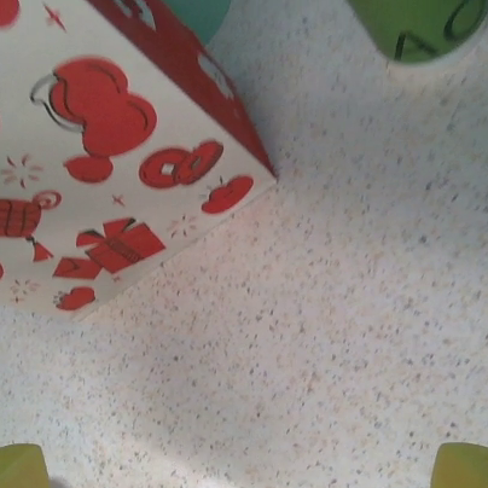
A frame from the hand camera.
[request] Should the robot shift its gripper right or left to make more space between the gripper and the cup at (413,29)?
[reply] Left.
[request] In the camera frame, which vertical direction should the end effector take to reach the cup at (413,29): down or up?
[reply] Up.
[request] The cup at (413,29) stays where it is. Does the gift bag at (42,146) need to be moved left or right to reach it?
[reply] Right.
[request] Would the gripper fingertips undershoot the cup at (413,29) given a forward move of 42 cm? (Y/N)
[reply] N.
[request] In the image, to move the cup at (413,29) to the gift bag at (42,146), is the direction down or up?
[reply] Down.
